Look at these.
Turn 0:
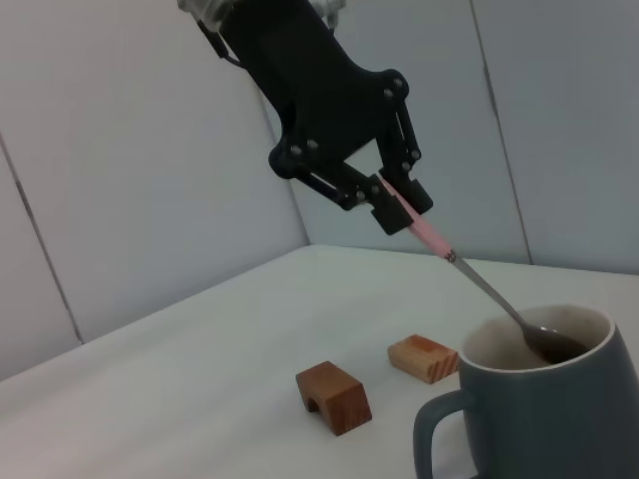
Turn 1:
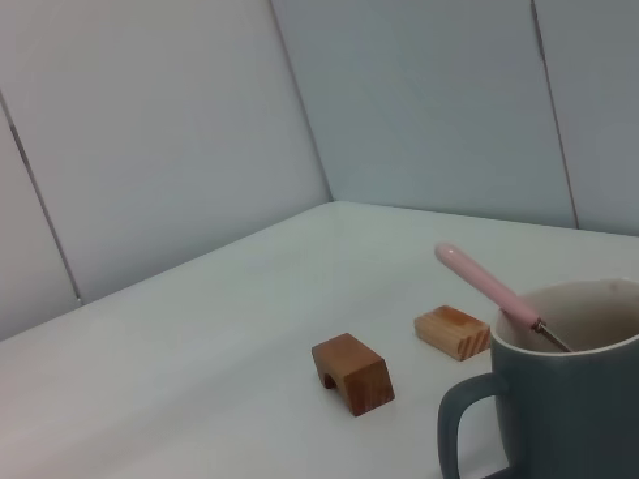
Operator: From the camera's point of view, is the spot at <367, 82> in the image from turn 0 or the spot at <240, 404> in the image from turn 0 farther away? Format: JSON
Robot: {"result": "spot at <240, 404> in the image from turn 0"}
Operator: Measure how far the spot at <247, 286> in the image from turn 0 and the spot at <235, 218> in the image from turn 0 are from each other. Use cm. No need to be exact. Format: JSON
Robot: {"result_cm": 12}
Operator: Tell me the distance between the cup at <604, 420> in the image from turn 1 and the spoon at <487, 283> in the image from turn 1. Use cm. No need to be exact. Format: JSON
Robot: {"result_cm": 8}
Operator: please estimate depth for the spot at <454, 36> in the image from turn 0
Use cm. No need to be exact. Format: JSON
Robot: {"result_cm": 69}
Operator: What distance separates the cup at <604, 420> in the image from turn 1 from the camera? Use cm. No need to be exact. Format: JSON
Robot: {"result_cm": 33}
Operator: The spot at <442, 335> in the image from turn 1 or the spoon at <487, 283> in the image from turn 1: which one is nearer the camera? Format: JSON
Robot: {"result": "spoon at <487, 283> in the image from turn 1"}
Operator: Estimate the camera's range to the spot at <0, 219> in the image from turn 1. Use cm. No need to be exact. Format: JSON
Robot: {"result_cm": 89}
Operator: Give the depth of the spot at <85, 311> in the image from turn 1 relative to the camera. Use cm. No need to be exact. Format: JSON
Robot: {"result_cm": 88}
